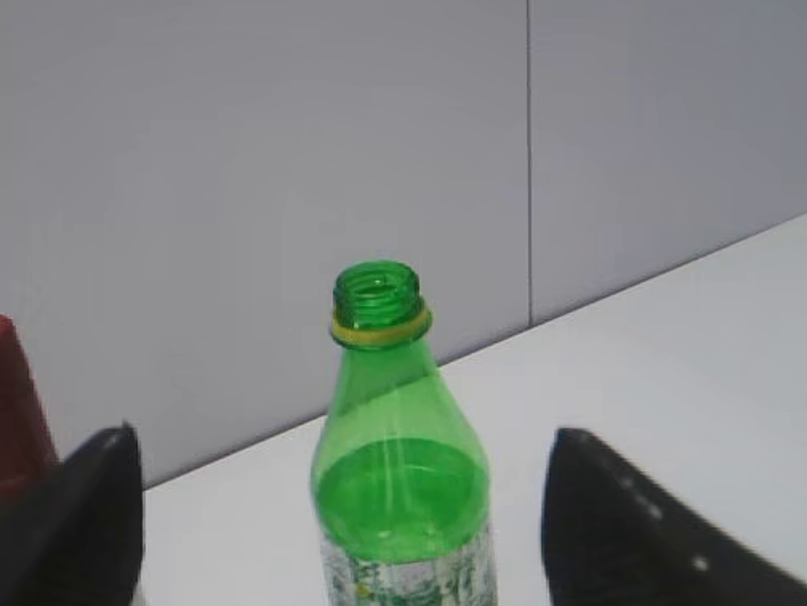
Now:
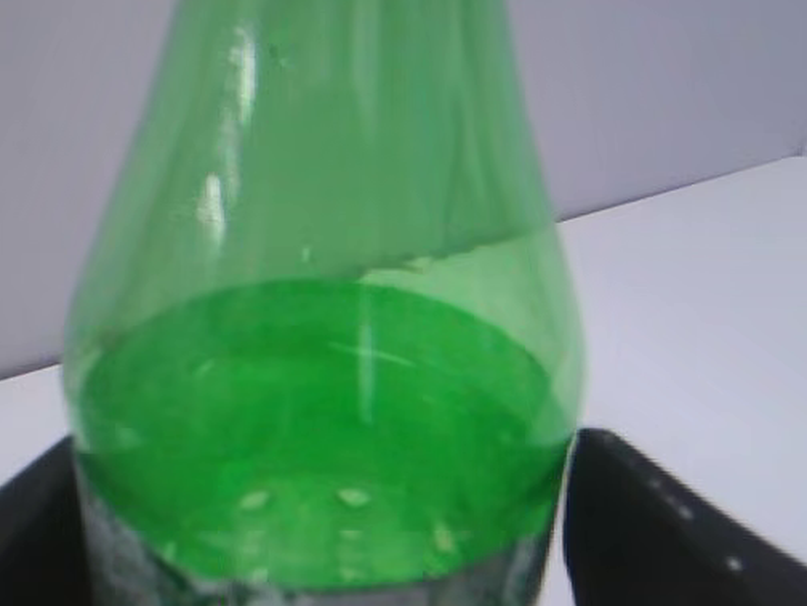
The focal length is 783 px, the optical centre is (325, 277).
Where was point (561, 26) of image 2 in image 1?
[589, 169]
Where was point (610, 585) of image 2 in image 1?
on the gripper
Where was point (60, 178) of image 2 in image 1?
[252, 341]
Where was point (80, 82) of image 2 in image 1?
[260, 284]
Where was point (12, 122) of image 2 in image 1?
[223, 315]
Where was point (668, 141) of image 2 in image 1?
[708, 225]
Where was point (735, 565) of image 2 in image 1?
on the gripper
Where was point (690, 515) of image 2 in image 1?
on the gripper
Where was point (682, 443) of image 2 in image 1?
[687, 483]
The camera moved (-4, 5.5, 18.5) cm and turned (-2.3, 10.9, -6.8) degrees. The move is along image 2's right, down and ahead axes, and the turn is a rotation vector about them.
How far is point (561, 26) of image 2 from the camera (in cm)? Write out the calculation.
Same point in image 1: (589, 169)
Lens distortion: small
Corrected for the turn = (589, 169) rotated by (2.3, -10.9, 6.8) degrees = (445, 165)
Parallax in y = 165 − 26 = 139 px
Pixels from centre = 165 − 277 = -112 px
Depth = (focal length × move down − pixels from centre × move ahead) / parallax = (783 × 5.5 − (-112) × 18.5) / 139 = (4306.5 − (-2072)) / 139 = 6378.5 / 139 = 45.9 cm
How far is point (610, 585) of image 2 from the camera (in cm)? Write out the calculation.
Same point in image 1: it moves with the camera, so can't triangulate
Depth by eye ≈ 10.3 cm
